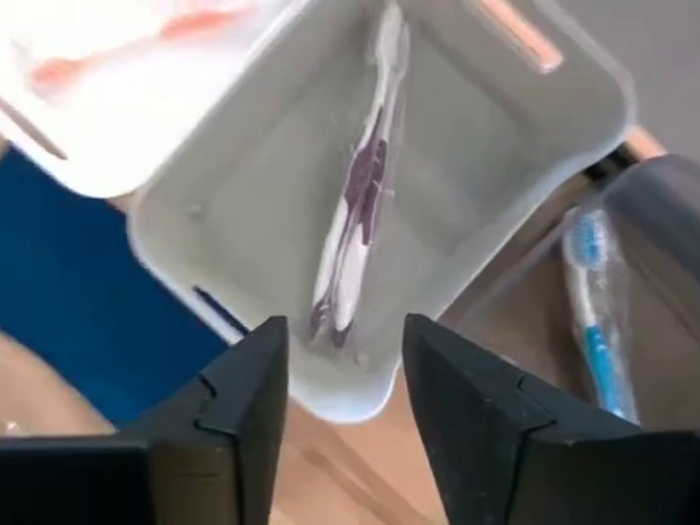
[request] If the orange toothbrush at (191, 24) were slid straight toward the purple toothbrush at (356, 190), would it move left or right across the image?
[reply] right
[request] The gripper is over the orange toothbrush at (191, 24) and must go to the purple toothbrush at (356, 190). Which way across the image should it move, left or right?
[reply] right
